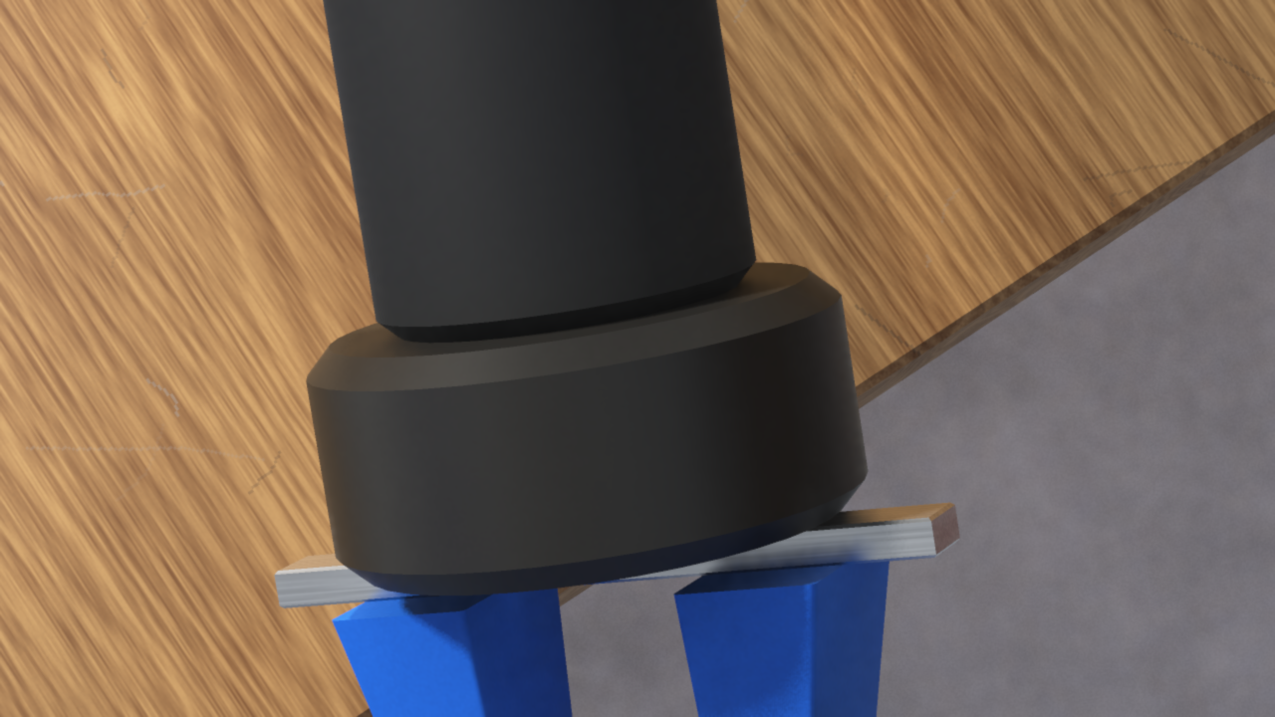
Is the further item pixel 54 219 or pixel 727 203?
pixel 54 219

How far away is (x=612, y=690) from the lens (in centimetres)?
166.1

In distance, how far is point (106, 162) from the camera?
0.952m

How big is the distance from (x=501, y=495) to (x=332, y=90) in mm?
359

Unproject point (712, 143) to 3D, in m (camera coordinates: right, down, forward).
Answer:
(0.011, -0.031, 0.625)

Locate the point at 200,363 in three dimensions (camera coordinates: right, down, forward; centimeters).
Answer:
(-9.7, 0.1, 94.5)

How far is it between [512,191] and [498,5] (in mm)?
27

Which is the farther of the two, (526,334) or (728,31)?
(728,31)

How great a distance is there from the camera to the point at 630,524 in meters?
0.606

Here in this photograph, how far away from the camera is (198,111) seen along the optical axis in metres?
0.953

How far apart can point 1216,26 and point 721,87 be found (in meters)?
0.346

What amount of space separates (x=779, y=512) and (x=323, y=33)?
0.365m

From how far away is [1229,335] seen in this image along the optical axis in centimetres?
167.9

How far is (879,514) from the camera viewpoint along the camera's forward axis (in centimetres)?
63.0

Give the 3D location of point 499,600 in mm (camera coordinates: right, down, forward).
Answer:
(-21, 37, 650)

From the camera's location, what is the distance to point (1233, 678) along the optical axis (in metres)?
1.659

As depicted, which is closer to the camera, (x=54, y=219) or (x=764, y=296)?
(x=764, y=296)

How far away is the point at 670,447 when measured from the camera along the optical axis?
1.988 ft

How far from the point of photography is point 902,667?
166.1 centimetres

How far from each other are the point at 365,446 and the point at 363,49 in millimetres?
58
